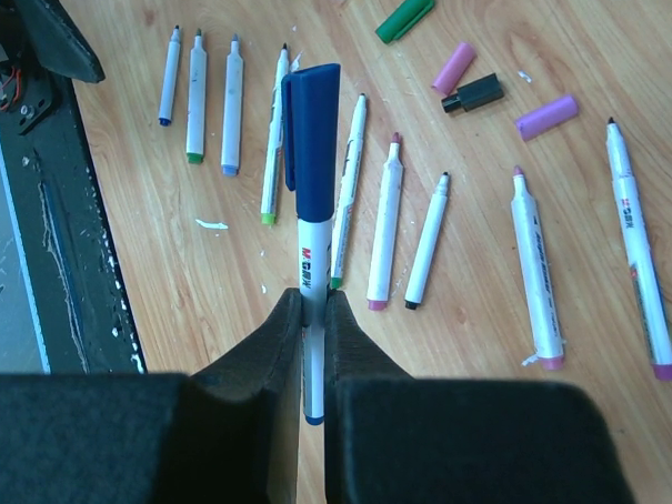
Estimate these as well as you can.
Measured in 3D, the distance from the surface at (236, 378) to the surface at (538, 319) is 19.8 cm.
From the camera's viewpoint, the farther of the surface at (128, 362) and the surface at (20, 249) is the surface at (20, 249).
From the viewpoint of this photo, the surface at (548, 124) is 23.5 cm away.
In this image, the depth of the surface at (437, 91) is roughly 26.8 cm.
